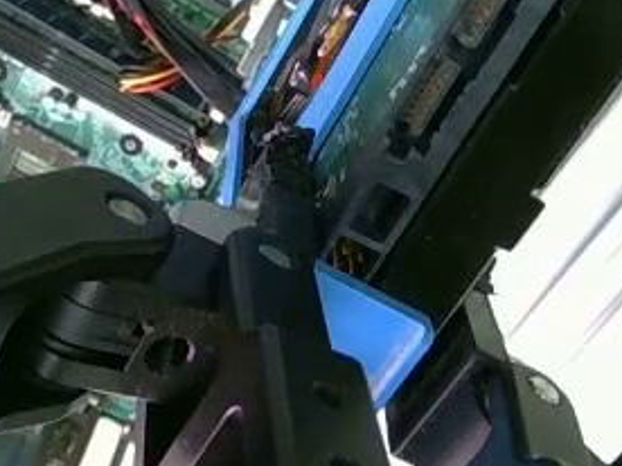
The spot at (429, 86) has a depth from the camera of 124 mm.
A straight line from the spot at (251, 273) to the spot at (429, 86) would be 37 mm long.
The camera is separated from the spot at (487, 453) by 117 mm.
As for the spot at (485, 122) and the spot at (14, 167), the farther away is the spot at (14, 167).
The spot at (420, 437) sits 133 mm from the camera.
